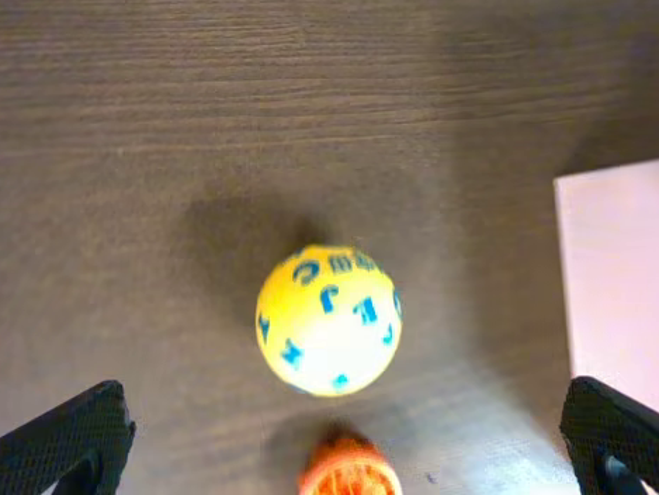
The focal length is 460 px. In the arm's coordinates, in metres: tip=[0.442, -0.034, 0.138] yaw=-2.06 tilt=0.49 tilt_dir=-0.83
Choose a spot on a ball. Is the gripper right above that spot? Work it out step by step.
Ball: at (329, 312)
Spot straight below the gripper: (312, 328)
Gap right in the picture ≈ 0.006 m
Gap up in the picture ≈ 0.006 m
Picture right, in the arm's axes = (cos(yaw), sin(yaw)) = (cos(-2.06), sin(-2.06)) = (-0.470, -0.883)
Picture up, in the arm's axes = (-sin(yaw), cos(yaw)) = (0.883, -0.470)
Move = gap right * picture right + gap up * picture up = 0.006 * (-0.470, -0.883) + 0.006 * (0.883, -0.470) = (0.002, -0.008) m
Target = tip + move = (0.442, -0.034) + (0.002, -0.008) = (0.444, -0.042) m
Distance to move = sqrt(0.002^2 + (-0.008)^2) = 0.008 m
Lined up (within 0.02 m)? 0.008 < 0.02, so yes
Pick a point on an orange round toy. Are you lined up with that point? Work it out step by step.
Orange round toy: at (351, 471)
Spot straight below the gripper: (312, 328)
Gap right in the picture ≈ 0.024 m
Gap up in the picture ≈ -0.080 m
Picture right, in the arm's axes = (cos(yaw), sin(yaw)) = (cos(-2.06), sin(-2.06)) = (-0.470, -0.883)
Picture up, in the arm's axes = (-sin(yaw), cos(yaw)) = (0.883, -0.470)
Move = gap right * picture right + gap up * picture up = 0.024 * (-0.470, -0.883) + (-0.080) * (0.883, -0.470) = (-0.082, 0.016) m
Target = tip + move = (0.442, -0.034) + (-0.082, 0.016) = (0.360, -0.018) m
Distance to move = sqrt((-0.082)^2 + 0.016^2) = 0.084 m
Lined up (within 0.02 m)? 0.084 >= 0.02, so no
